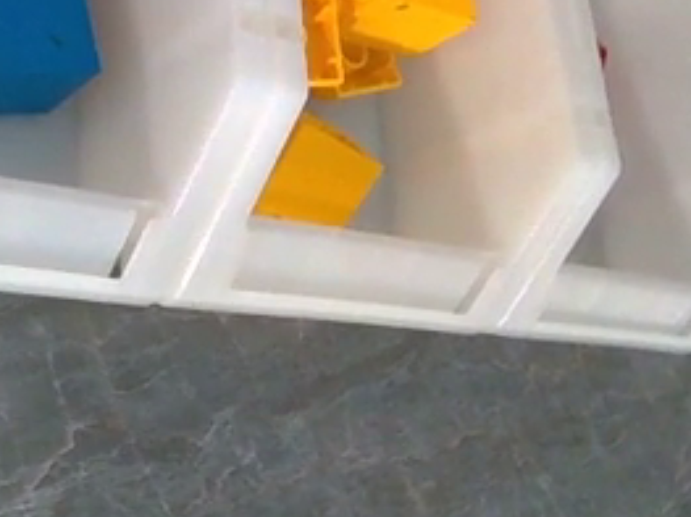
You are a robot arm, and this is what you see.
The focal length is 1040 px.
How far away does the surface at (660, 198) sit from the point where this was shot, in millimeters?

Maybe 425 mm.

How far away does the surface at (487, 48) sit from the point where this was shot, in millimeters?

Maybe 338 mm.

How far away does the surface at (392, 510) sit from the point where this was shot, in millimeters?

Maybe 336 mm.

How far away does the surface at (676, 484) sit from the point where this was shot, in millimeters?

Maybe 438 mm.

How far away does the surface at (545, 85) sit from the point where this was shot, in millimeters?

Maybe 319 mm.

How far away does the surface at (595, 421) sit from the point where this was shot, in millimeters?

Maybe 414 mm.

